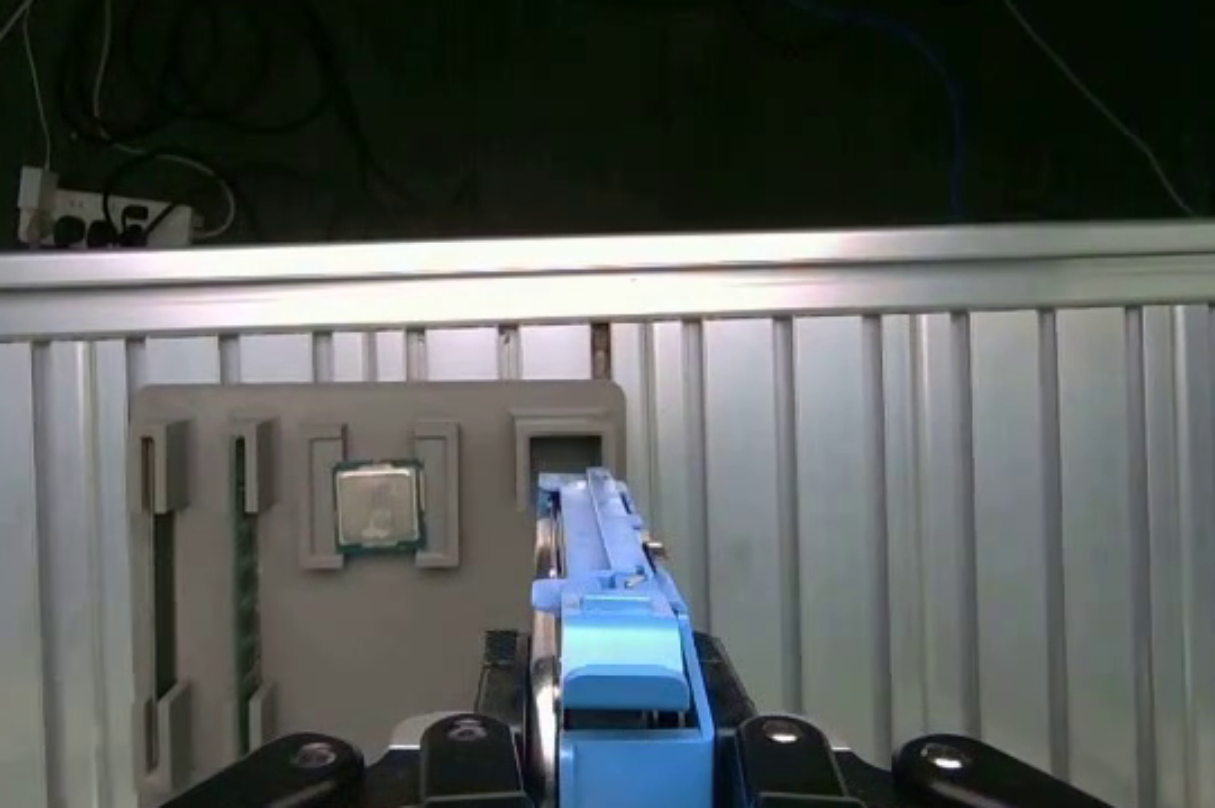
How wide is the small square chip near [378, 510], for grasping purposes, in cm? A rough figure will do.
4 cm
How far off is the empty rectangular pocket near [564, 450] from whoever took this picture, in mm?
371 mm
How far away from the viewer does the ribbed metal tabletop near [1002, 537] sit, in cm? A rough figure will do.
39 cm
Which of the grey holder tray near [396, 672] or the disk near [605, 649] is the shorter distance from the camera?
The disk
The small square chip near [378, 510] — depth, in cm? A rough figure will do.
36 cm
